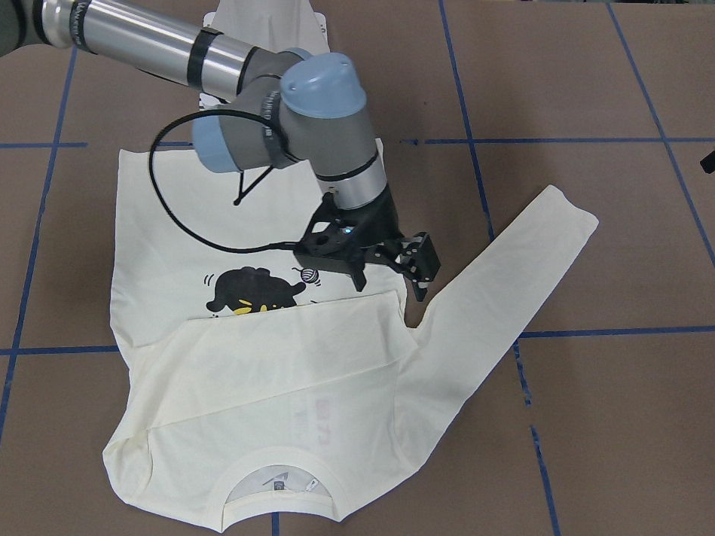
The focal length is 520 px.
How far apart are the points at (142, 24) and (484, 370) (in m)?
0.699
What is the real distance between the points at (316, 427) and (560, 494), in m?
0.367
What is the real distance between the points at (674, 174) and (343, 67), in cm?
85.8
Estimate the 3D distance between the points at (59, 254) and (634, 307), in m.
0.982
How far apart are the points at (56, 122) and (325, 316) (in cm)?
63.9
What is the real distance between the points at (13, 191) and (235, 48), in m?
0.532
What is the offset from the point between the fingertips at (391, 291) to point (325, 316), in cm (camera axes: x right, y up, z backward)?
-8.4, -4.5, -13.9
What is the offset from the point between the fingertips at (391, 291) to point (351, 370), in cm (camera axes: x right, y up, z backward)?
-4.5, -12.6, -10.3
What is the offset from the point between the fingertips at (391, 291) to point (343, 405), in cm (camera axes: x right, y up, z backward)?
-6.0, -17.6, -8.1
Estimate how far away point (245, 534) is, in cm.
72.0
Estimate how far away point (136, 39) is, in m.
0.651
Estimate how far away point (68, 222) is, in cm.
90.4
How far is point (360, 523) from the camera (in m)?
0.728
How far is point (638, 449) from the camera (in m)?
0.790
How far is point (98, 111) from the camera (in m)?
1.010
